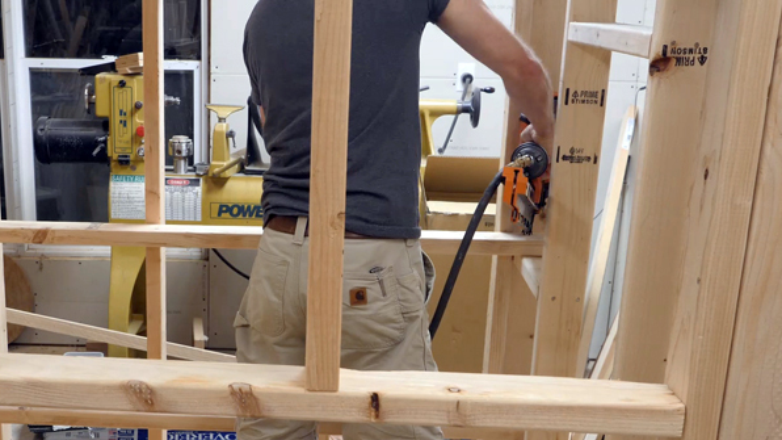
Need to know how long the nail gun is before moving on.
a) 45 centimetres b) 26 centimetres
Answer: b) 26 centimetres
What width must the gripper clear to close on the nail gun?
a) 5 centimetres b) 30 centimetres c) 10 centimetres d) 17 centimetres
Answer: c) 10 centimetres
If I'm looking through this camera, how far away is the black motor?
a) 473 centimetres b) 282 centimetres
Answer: a) 473 centimetres
